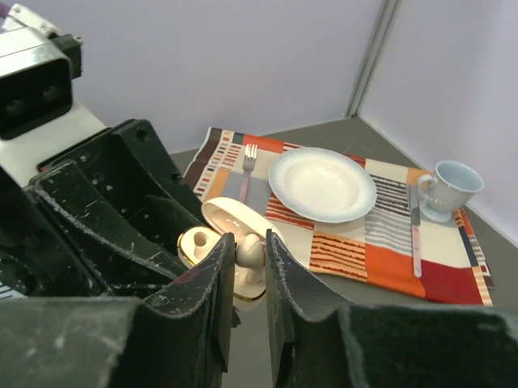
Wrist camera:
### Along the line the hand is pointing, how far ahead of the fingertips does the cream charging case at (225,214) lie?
1.9 cm

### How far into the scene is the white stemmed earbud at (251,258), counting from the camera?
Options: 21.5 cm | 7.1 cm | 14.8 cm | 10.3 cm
14.8 cm

